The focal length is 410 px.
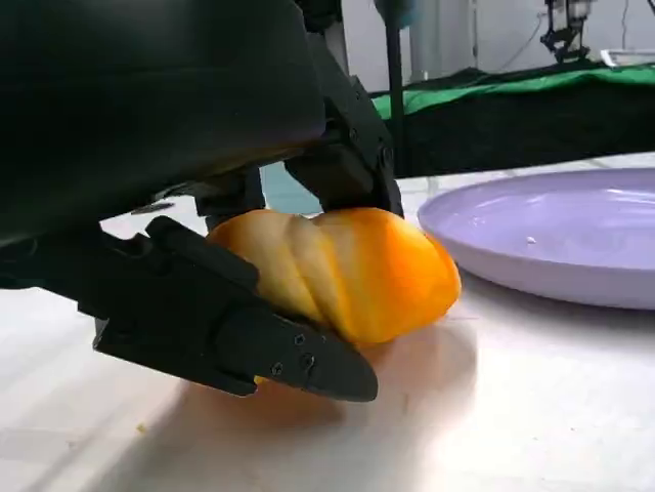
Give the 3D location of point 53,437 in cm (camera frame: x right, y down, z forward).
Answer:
(-9.6, 6.5, 13.7)

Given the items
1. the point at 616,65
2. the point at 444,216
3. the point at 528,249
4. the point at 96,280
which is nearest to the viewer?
the point at 96,280

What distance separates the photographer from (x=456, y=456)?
0.11 m

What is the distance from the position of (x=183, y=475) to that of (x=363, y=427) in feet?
0.18

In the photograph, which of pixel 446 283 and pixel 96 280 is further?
pixel 446 283

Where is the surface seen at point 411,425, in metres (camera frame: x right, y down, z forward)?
(0.024, 0.054, 0.121)

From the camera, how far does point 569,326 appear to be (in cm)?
15.8

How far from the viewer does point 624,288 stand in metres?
0.14

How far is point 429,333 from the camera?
16.8 centimetres

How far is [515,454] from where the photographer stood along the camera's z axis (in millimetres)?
106

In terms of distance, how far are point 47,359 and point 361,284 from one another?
16.4 centimetres

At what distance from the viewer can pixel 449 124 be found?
745mm

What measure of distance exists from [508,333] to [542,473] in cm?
6.6

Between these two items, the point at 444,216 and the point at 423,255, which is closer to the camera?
the point at 423,255

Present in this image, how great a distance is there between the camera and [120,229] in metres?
0.46

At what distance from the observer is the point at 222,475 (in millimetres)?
113

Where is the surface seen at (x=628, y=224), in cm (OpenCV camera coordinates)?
(17.8, -1.4, 24.0)

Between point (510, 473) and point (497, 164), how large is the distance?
2.327 feet

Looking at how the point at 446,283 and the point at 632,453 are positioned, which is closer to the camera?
the point at 632,453

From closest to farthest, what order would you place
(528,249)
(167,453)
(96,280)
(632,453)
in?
(96,280)
(632,453)
(167,453)
(528,249)

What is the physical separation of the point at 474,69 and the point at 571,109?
0.50m

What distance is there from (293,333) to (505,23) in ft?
6.66

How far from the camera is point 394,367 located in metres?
0.15
